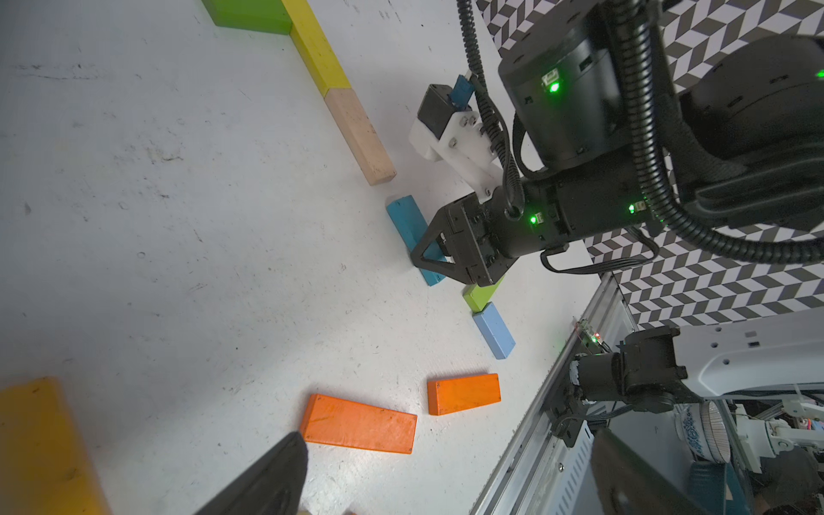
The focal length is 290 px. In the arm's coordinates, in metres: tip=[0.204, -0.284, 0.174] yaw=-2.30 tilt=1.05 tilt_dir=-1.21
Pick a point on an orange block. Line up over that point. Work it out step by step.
Orange block: pixel (341, 422)
Going straight down, the gripper lands at: (303, 421)
Gap right in the picture: about 0.026 m
Gap up in the picture: about -0.001 m
Picture right, in the arm's axes = (cos(yaw), sin(yaw)) = (cos(-2.30), sin(-2.30)) = (-0.666, -0.746)
Picture up, in the arm's axes = (-sin(yaw), cos(yaw)) = (0.746, -0.666)
Move = gap right * picture right + gap up * picture up = 0.026 * (-0.666, -0.746) + (-0.001) * (0.746, -0.666) = (-0.018, -0.019) m
New position = tip + move = (0.204, -0.284) + (-0.018, -0.019) = (0.186, -0.303) m
Distance to move = sqrt((-0.018)^2 + (-0.019)^2) = 0.026 m
Lined up to begin with (within 0.02 m)? 0.026 >= 0.02, so no
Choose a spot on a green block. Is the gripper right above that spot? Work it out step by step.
Green block: pixel (473, 299)
Going straight down, the gripper lands at: (303, 421)
Gap right in the picture: about 0.168 m
Gap up in the picture: about 0.117 m
Picture right, in the arm's axes = (cos(yaw), sin(yaw)) = (cos(-2.30), sin(-2.30)) = (-0.666, -0.746)
Picture up, in the arm's axes = (-sin(yaw), cos(yaw)) = (0.746, -0.666)
Move = gap right * picture right + gap up * picture up = 0.168 * (-0.666, -0.746) + 0.117 * (0.746, -0.666) = (-0.025, -0.203) m
New position = tip + move = (0.204, -0.284) + (-0.025, -0.203) = (0.179, -0.487) m
Distance to move = sqrt((-0.025)^2 + (-0.203)^2) = 0.205 m
Lined up (within 0.02 m)? 0.205 >= 0.02, so no
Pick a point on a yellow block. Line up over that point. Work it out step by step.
Yellow block: pixel (316, 52)
Going straight down, the gripper lands at: (303, 421)
Gap right in the picture: about -0.047 m, after correcting for the viewing angle (in raw pixels, the point is right of the landing spot)
Gap up in the picture: about 0.303 m
Picture right, in the arm's axes = (cos(yaw), sin(yaw)) = (cos(-2.30), sin(-2.30)) = (-0.666, -0.746)
Picture up, in the arm's axes = (-sin(yaw), cos(yaw)) = (0.746, -0.666)
Move = gap right * picture right + gap up * picture up = -0.047 * (-0.666, -0.746) + 0.303 * (0.746, -0.666) = (0.257, -0.167) m
New position = tip + move = (0.204, -0.284) + (0.257, -0.167) = (0.461, -0.451) m
Distance to move = sqrt(0.257^2 + (-0.167)^2) = 0.306 m
Lined up to begin with (within 0.02 m)? 0.306 >= 0.02, so no
